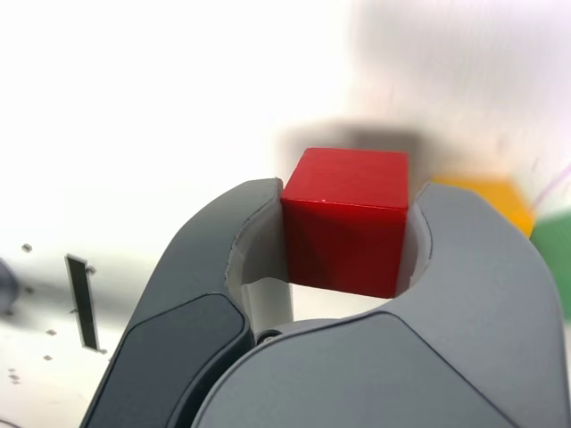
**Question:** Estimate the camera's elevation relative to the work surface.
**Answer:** 0.189 m

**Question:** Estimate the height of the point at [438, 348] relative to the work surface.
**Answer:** 0.150 m

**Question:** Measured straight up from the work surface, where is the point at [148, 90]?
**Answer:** 0.000 m

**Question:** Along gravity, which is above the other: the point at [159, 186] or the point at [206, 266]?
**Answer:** the point at [206, 266]

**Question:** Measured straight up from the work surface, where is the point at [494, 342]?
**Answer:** 0.147 m

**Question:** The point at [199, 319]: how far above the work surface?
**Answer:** 0.147 m

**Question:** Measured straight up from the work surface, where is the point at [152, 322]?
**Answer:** 0.149 m

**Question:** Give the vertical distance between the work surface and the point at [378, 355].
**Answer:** 0.152 m

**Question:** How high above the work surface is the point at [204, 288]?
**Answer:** 0.139 m

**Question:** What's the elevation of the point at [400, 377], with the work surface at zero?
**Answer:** 0.156 m

